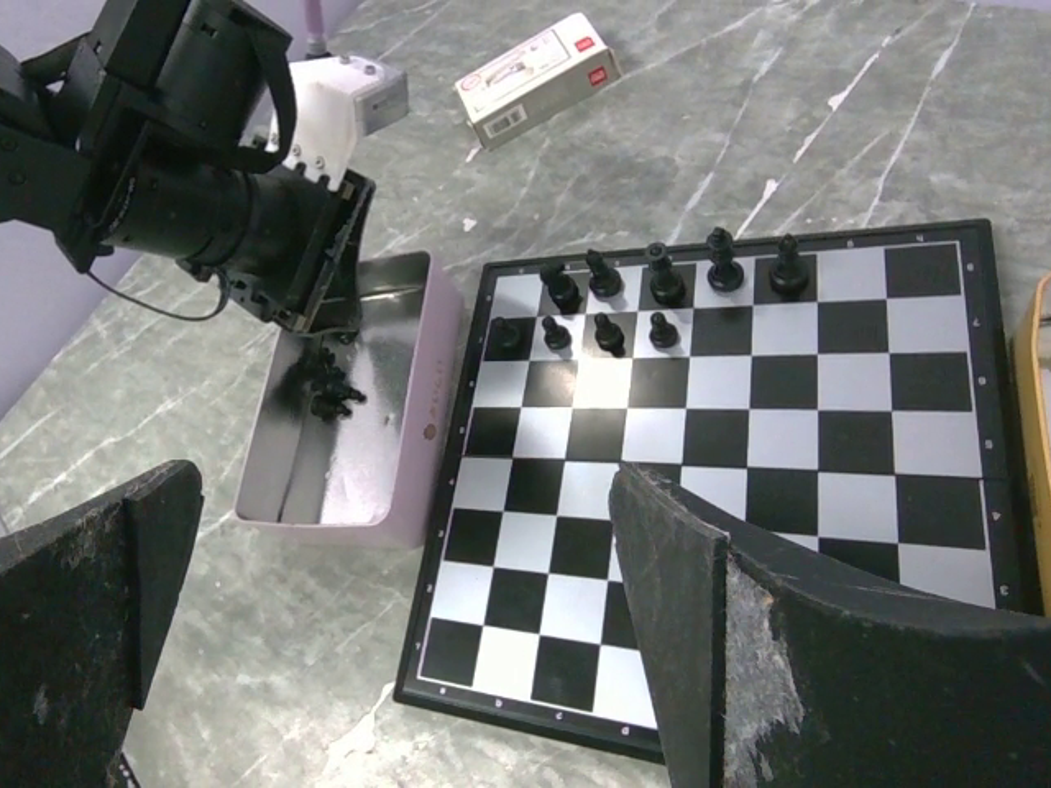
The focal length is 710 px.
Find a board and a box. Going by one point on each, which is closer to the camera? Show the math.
Board: pixel (821, 409), depth: about 35.3 cm
Box: pixel (555, 69), depth: about 52.2 cm
Compare the depths: 35.3 < 52.2
Closer to the camera: board
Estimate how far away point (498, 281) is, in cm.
47.9
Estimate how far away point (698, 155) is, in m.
0.475
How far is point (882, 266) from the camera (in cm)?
37.1
